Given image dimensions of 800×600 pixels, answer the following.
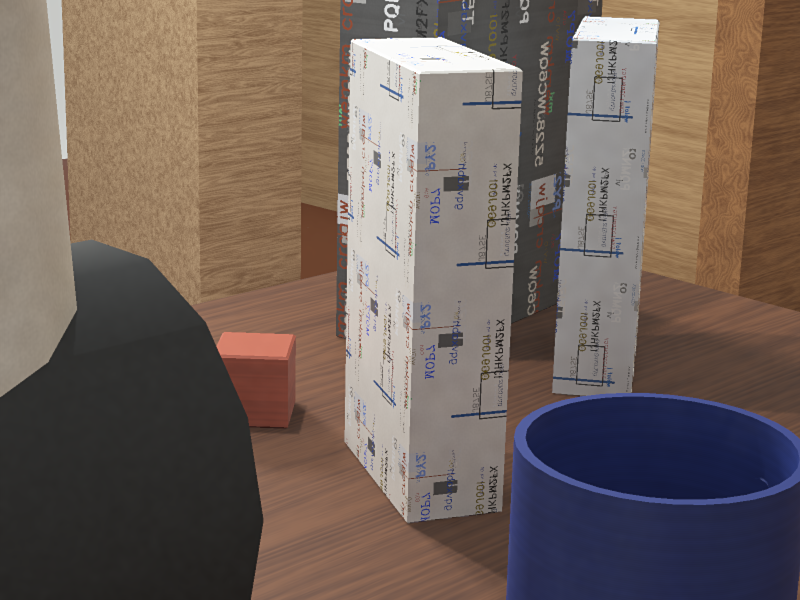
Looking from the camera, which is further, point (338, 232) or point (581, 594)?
point (338, 232)

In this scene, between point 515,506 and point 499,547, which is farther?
point 499,547

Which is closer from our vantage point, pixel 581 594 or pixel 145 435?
pixel 145 435

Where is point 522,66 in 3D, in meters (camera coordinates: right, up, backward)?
(0.062, 0.119, -0.806)

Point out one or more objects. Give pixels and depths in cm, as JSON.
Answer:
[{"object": "box", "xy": [604, 204], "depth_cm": 71.5}]

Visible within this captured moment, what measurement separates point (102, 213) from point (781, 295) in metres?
1.489

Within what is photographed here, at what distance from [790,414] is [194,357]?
48.6 cm

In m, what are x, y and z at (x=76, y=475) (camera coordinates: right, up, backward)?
(-0.056, -0.030, -0.271)

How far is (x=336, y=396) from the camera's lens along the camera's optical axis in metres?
0.736

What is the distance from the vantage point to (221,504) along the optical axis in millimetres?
292

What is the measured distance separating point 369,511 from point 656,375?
21.6 cm

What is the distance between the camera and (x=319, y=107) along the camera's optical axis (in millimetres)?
4984

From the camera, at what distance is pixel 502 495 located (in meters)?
0.614

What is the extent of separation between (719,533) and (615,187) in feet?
1.145

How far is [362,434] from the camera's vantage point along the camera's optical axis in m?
0.654

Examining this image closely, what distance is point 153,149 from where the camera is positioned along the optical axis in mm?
3338

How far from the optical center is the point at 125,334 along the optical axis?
11.41 inches

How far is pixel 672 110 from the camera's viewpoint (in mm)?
4095
